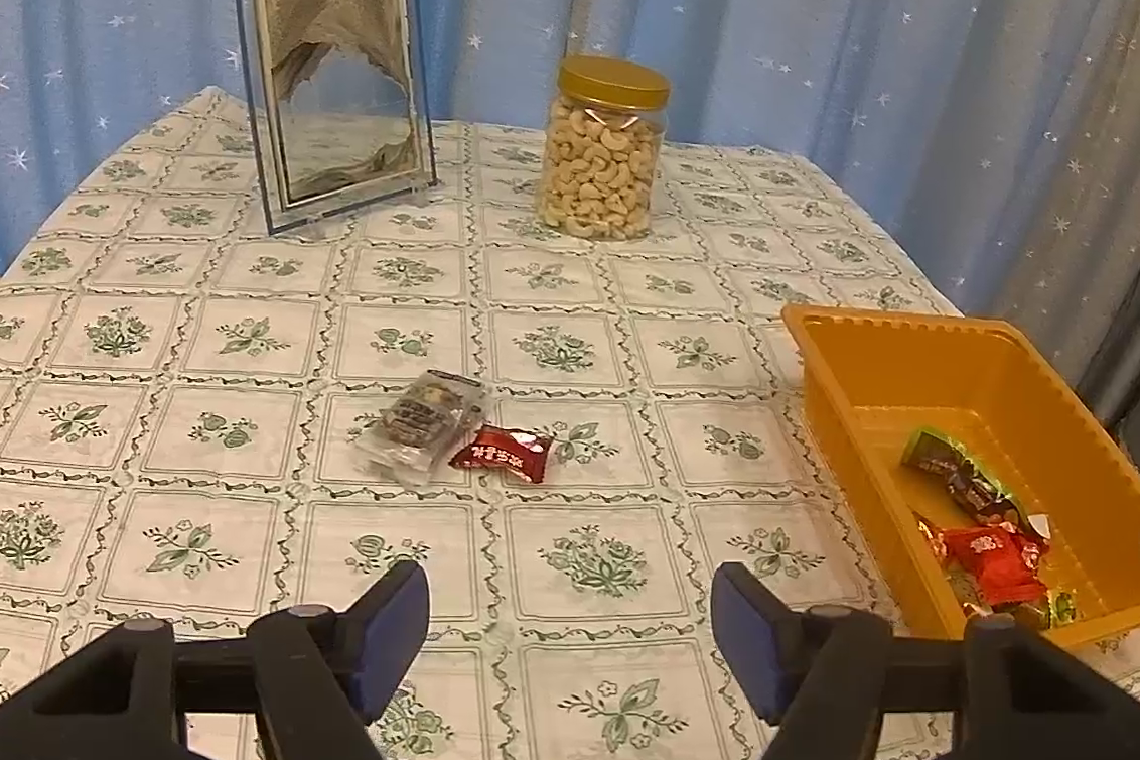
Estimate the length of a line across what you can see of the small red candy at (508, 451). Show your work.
Actual span ~ 4.4 cm
Opposite edges: (468, 443), (548, 460)
Span in the image = sqrt((548 - 468)**2 + (460 - 443)**2) = 82 px
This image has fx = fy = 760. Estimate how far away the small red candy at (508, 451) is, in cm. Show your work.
Depth = focal length * actual span / span in the image = 760 * 4.4 / 82 = 40.8 cm
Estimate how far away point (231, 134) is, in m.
0.715
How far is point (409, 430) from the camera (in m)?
0.394
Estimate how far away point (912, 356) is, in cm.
49.2
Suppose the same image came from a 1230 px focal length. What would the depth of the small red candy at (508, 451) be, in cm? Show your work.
Depth = focal length * actual span / span in the image = 1230 * 4.4 / 82 = 66.0 cm
